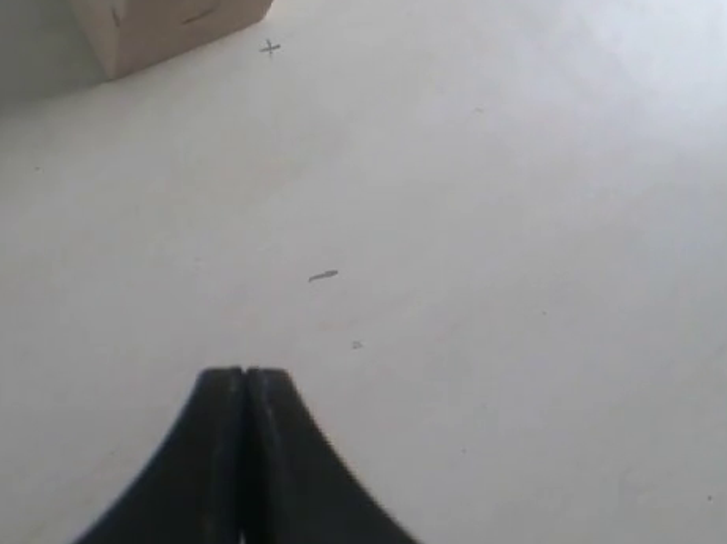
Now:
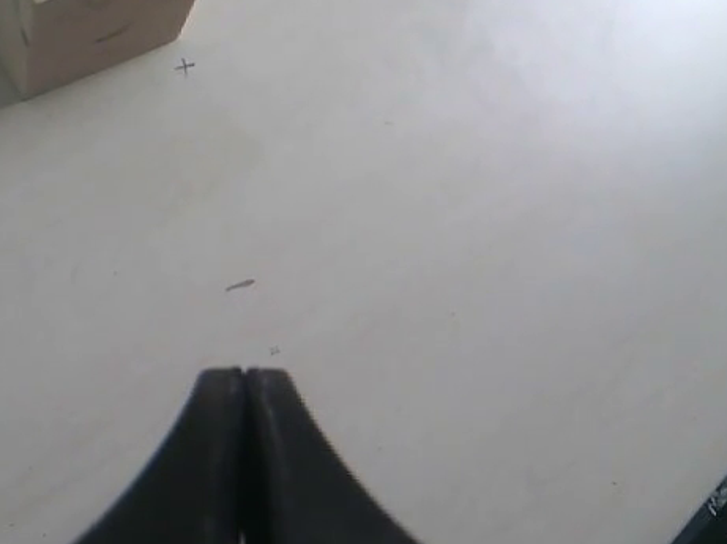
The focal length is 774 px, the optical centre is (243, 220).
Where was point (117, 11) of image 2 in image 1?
out of view
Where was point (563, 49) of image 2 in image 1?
[668, 35]
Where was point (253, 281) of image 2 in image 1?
[335, 272]
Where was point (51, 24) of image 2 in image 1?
[143, 4]
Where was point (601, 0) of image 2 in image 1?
out of view
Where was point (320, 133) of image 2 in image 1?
[408, 120]
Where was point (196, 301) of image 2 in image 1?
[277, 290]
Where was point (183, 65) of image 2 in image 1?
[269, 47]
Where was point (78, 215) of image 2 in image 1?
[160, 199]
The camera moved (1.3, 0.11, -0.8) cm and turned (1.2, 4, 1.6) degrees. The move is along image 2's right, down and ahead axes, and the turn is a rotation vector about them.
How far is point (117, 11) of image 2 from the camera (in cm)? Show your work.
Match in image 1: out of view, so can't triangulate
Estimated depth ≈ 30.2 cm
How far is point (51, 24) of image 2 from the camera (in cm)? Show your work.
Match in image 1: (143, 4)
Lens distortion: small
Without the rotation = (143, 4) rotated by (-1.2, -4, -1.6) degrees = (82, 23)
Shift in x = 82 - 51 = 31 px
Pixels from centre = 82 - 243 = -161 px
Depth = (focal length × move right - pixels from centre × move ahead) / shift = (774 × 1.3 - (-161) × (-0.8)) / 31 = (1006.2 - 128.8) / 31 = 877.4 / 31 = 28.3 cm
